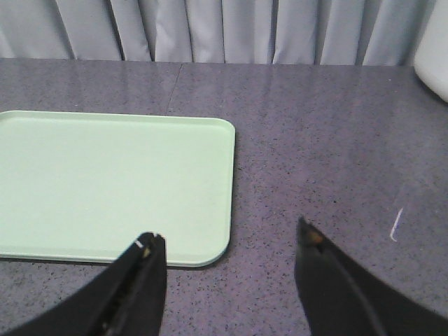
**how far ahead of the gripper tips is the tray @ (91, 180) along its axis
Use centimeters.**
approx. 29.8 cm

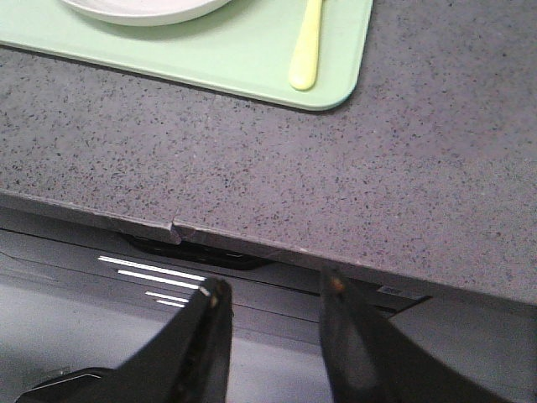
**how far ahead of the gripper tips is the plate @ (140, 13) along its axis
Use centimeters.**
approx. 30.7 cm

